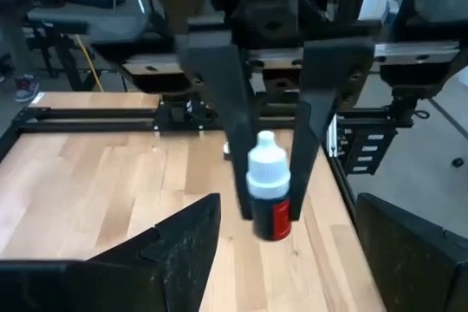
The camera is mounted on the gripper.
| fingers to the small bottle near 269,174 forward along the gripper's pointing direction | 0.6 cm |
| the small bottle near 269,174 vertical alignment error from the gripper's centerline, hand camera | 1.1 cm up |
